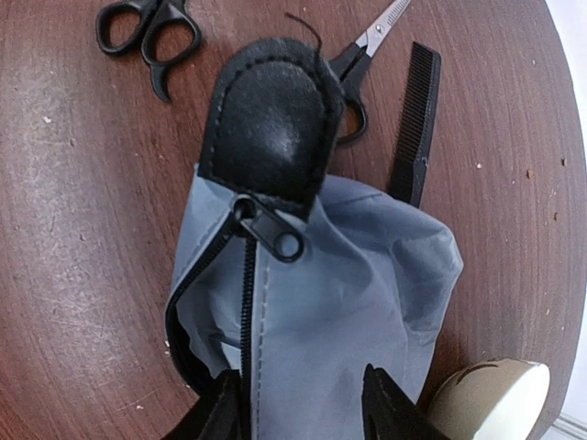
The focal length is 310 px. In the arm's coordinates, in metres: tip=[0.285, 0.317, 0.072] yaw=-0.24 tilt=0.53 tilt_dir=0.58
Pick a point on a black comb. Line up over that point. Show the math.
Black comb: pixel (416, 127)
Going straight down, the gripper lands at: (257, 324)
Error right in the image ~ 0.101 m
Error up in the image ~ 0.106 m
Image right, in the arm's axes = (cos(yaw), sin(yaw)) = (cos(-0.24), sin(-0.24)) = (0.971, -0.238)
Image up, in the arm's axes = (-sin(yaw), cos(yaw)) = (0.238, 0.971)
Move = error right * image right + error up * image up = 0.101 * (0.971, -0.238) + 0.106 * (0.238, 0.971) = (0.123, 0.079) m
Goal = tip + move = (0.285, 0.317) + (0.123, 0.079) = (0.408, 0.396) m
Length of the move = sqrt(0.123**2 + 0.079**2) = 0.146 m
Lined up before the move (within 0.02 m)? 0.146 >= 0.02, so no
